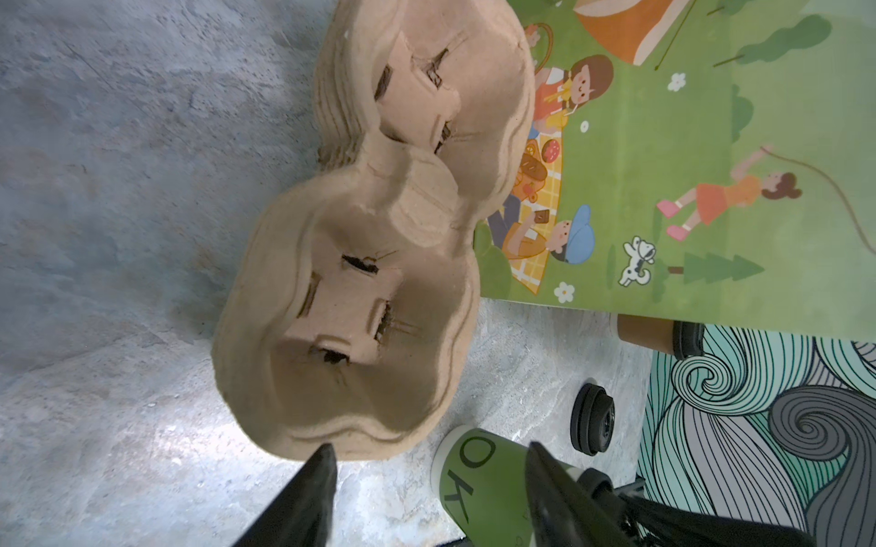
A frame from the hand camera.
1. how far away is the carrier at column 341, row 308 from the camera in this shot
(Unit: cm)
Somewhere near 15.7 cm.
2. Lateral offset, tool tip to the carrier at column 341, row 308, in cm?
4.4 cm left, approximately.
